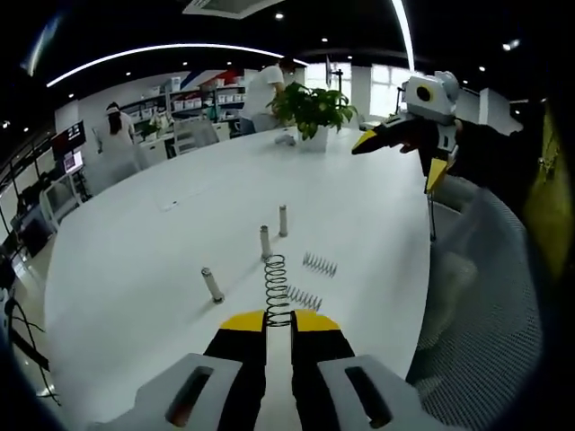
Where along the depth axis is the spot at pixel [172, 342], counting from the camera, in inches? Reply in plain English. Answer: I'd estimate 6.7 inches.
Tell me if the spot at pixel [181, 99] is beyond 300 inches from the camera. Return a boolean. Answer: False
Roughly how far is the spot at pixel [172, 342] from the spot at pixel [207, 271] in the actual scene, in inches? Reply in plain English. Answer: I get 4.3 inches.
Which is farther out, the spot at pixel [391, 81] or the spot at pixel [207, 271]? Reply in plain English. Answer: The spot at pixel [391, 81], it's more distant.
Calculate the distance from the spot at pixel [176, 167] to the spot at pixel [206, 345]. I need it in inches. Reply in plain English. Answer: I get 31.8 inches.
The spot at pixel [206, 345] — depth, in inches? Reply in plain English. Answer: Roughly 6.9 inches.
